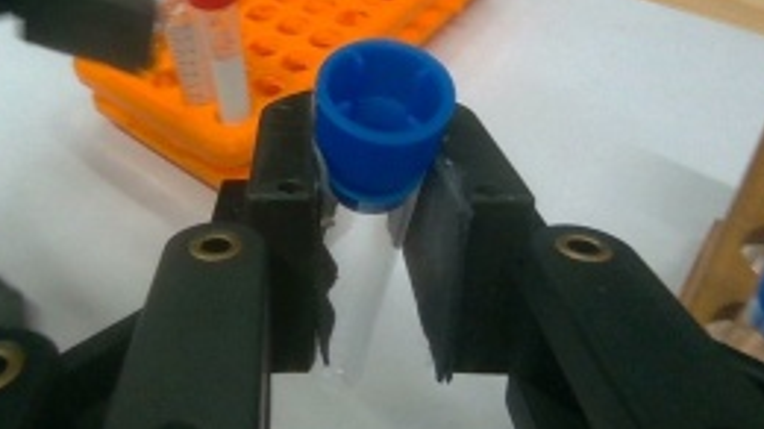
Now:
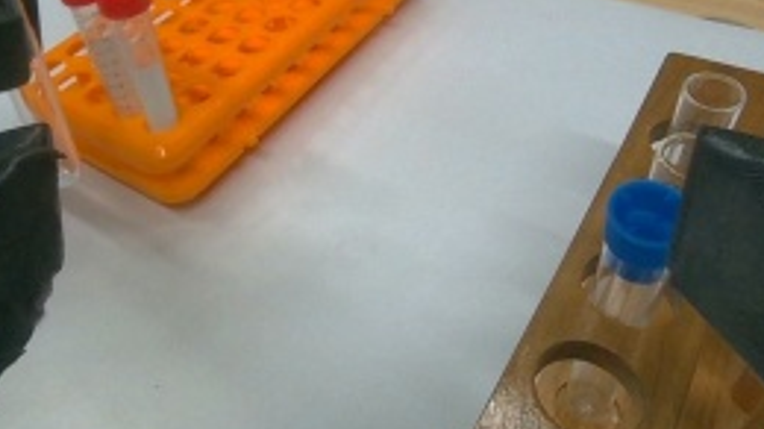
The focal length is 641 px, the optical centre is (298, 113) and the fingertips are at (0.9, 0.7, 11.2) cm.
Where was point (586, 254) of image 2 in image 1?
[713, 301]
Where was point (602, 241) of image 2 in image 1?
[746, 297]
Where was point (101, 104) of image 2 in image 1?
[168, 88]
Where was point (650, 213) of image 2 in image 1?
out of view
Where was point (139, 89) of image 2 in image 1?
[215, 80]
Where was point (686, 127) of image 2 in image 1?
out of view
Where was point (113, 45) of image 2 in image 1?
[194, 33]
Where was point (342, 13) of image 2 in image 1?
[415, 10]
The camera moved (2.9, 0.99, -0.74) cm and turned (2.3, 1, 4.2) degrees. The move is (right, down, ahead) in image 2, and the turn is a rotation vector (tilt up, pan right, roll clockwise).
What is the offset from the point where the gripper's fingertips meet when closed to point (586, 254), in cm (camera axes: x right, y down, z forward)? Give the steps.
Same point in image 1: (713, 301)
Lens distortion: small
Without the rotation = (713, 301) rotated by (-2.3, -1, -4.2) degrees = (716, 296)
Shift in x = 716 - 586 = 130 px
Pixels from centre = 716 - 298 = 418 px
Depth = (focal length * move right - pixels from centre * move ahead) / shift = (641 * 2.9 - 418 * (-0.74)) / 130 = (1858.9 - (-309.32)) / 130 = 2168.22 / 130 = 16.7 cm
Right of the camera = (x - centre x) * depth / focal length = (586 - 298) * 16.7 / 641 = 7.5 cm
Down from the camera = (y - centre y) * depth / focal length = (254 - 113) * 16.7 / 641 = 3.7 cm
Offset = (right, down, depth) - fingertips = (7.5, 3.7, 16.7) - (0.9, 0.7, 11.2) = (6.6, 3.0, 5.5) cm
Would closing now pinch that exact spot? no
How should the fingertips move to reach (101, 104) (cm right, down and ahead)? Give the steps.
Same point in image 1: (168, 88)
Lens distortion: small
Without the rotation = (168, 88) rotated by (-2.3, -1, -4.2) degrees = (156, 124)
Shift in x = 156 - 101 = 55 px
Pixels from centre = 156 - 298 = -142 px
Depth = (focal length * move right - pixels from centre * move ahead) / shift = (641 * 2.9 - (-142) * (-0.74)) / 55 = (1858.9 - 105.08) / 55 = 1753.82 / 55 = 31.9 cm
Right of the camera = (x - centre x) * depth / focal length = (101 - 298) * 31.9 / 641 = -9.8 cm
Down from the camera = (y - centre y) * depth / focal length = (104 - 113) * 31.9 / 641 = -0.4 cm
Offset = (right, down, depth) - fingertips = (-9.8, -0.4, 31.9) - (0.9, 0.7, 11.2) = (-10.7, -1.1, 20.7) cm
Would closing now pinch that exact spot? no
